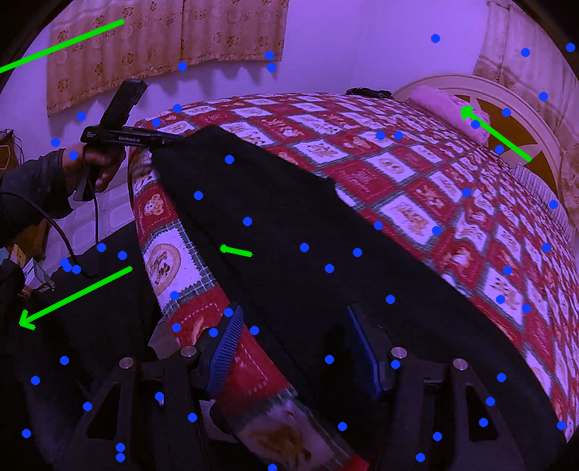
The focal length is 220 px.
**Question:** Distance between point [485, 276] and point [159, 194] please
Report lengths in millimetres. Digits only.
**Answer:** 367

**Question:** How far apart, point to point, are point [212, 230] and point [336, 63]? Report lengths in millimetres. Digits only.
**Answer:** 1957

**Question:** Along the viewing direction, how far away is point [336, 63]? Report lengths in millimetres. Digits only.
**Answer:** 1360

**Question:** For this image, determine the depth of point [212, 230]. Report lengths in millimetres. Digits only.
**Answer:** 172

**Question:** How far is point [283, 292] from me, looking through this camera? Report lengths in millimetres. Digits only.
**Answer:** 146

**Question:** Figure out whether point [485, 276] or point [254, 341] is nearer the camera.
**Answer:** point [254, 341]

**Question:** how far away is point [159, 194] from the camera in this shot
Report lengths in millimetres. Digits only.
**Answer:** 195

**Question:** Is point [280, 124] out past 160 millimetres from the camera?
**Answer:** Yes

